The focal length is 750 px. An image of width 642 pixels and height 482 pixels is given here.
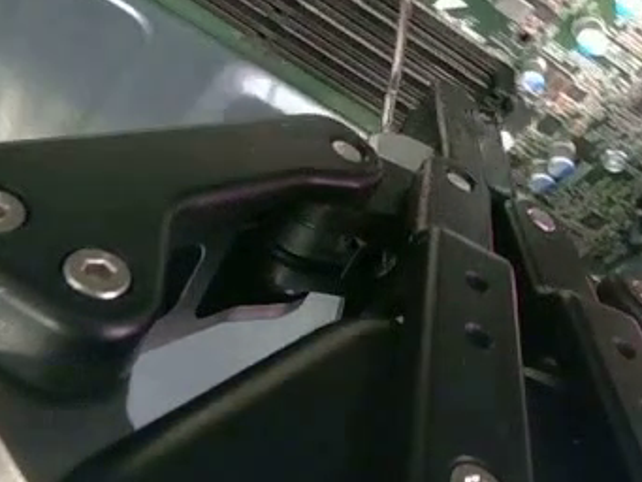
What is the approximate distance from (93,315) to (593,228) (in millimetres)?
215

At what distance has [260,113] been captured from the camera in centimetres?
22.8

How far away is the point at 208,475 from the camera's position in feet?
0.21

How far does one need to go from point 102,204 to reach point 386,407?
36 mm

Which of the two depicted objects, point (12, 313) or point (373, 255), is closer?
point (12, 313)

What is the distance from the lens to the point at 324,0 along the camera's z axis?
21.0 cm

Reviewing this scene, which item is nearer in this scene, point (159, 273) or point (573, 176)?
point (159, 273)

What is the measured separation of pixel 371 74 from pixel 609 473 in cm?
16.6

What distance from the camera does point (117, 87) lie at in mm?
201

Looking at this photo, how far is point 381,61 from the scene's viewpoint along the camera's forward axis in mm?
220

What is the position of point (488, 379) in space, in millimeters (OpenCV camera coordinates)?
(17, 14, 77)

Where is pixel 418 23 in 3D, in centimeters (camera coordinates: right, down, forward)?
(2.8, -6.2, 20.7)

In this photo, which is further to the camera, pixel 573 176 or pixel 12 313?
pixel 573 176

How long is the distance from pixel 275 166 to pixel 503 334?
3.7 centimetres

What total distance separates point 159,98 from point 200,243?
123mm

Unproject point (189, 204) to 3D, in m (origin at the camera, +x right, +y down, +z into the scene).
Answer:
(-0.015, -0.004, 0.088)

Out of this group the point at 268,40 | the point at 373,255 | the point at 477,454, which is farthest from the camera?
the point at 268,40

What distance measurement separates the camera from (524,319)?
0.10m

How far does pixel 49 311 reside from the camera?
0.225ft

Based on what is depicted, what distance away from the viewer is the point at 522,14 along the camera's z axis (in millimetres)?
194

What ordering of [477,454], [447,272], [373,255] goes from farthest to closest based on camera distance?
[373,255] → [447,272] → [477,454]

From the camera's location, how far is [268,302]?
0.11 m

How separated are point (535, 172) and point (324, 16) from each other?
0.271 feet
